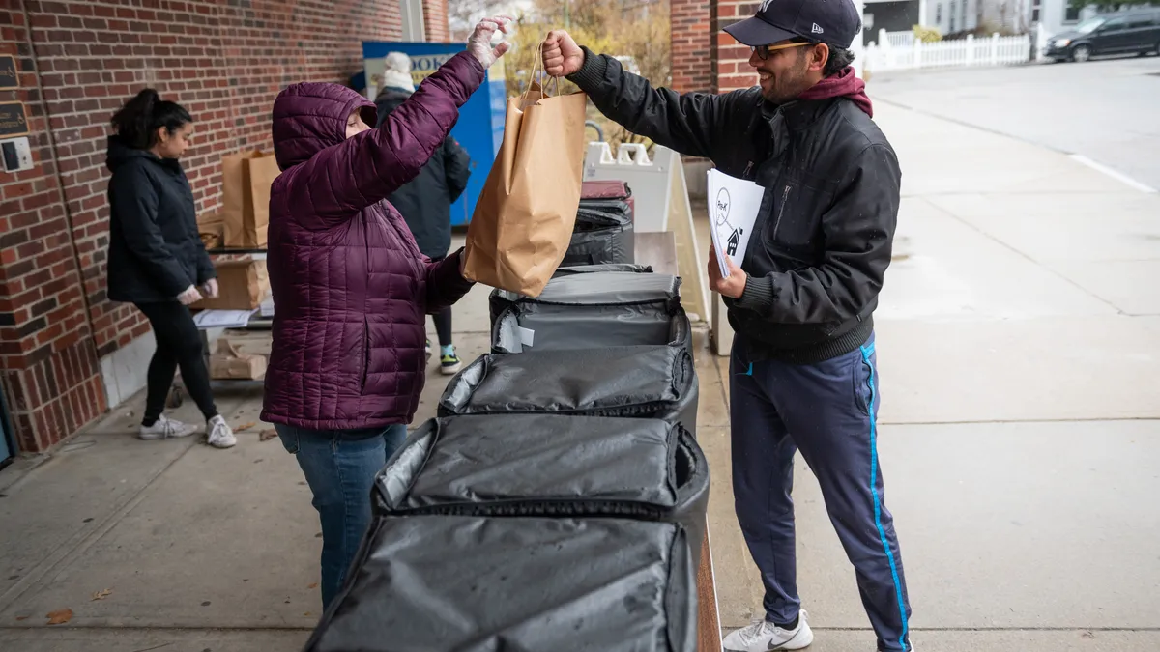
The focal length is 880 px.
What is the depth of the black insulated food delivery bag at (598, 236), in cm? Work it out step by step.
Opposite edges: (562, 261), (634, 261)
True size ≈ 31.5 cm
Apparent size = 634 − 562 = 72 px
Depth = focal length × true size / apparent size = 880 × 31.5 / 72 = 385.0 cm
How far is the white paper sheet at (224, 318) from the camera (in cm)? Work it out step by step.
Opposite edges: (193, 319), (249, 319)
True size ≈ 32.3 cm
Apparent size = 249 − 193 = 56 px
Depth = focal length × true size / apparent size = 880 × 32.3 / 56 = 507.6 cm
